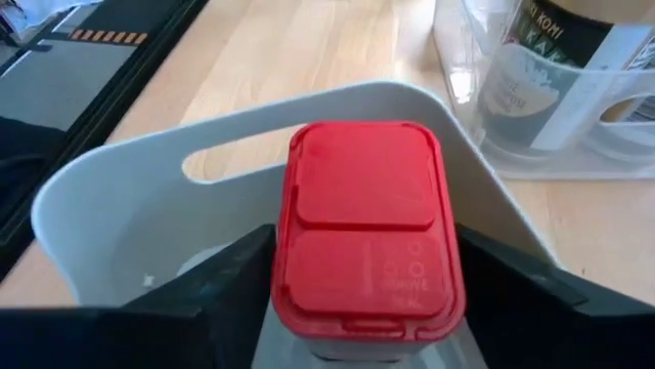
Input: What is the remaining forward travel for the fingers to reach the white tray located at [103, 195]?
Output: Approx. 1.4 centimetres.
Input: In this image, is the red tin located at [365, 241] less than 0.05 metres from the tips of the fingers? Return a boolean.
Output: True
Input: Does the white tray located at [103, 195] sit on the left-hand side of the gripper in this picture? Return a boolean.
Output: True
